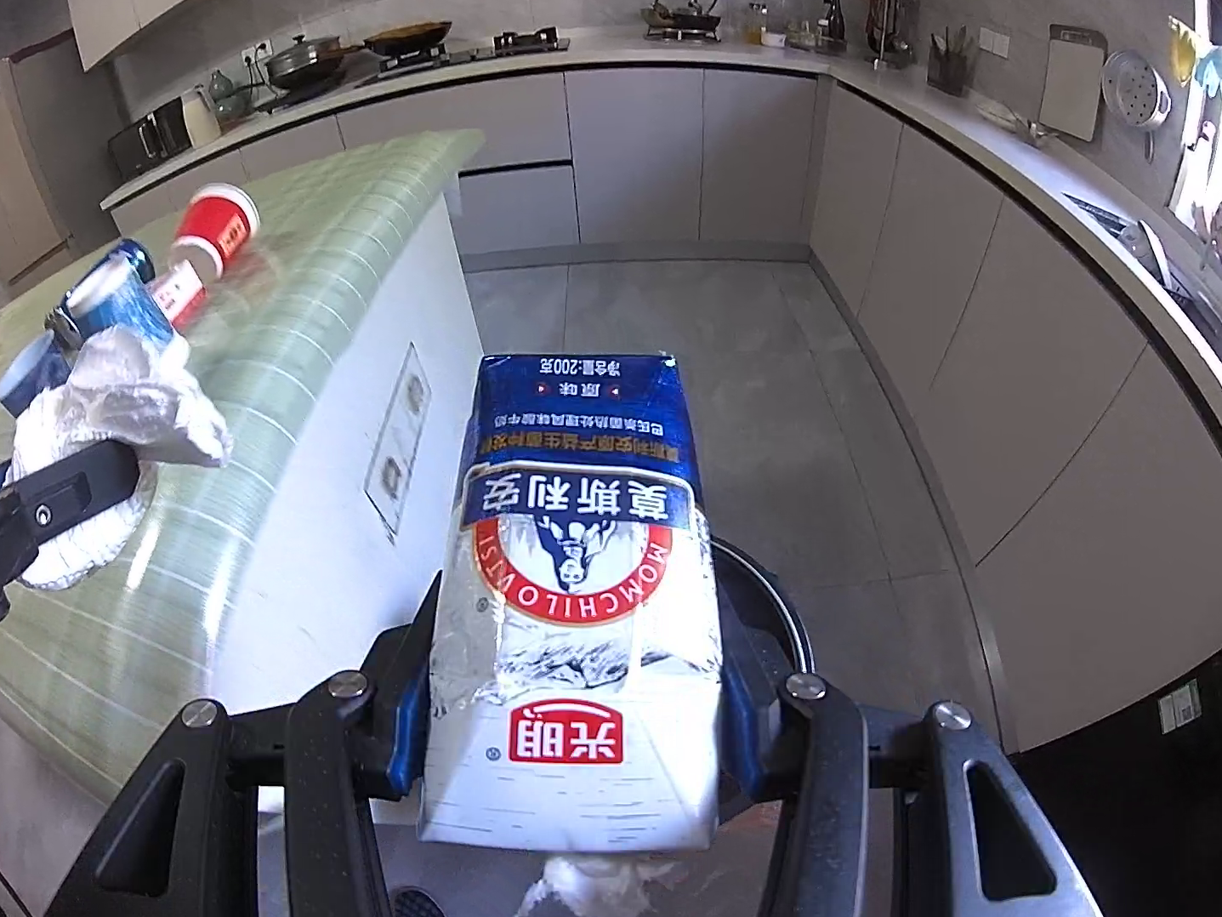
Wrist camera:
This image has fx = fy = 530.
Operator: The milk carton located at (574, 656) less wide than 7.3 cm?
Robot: Yes
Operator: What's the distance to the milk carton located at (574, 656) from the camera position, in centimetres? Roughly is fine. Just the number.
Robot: 8
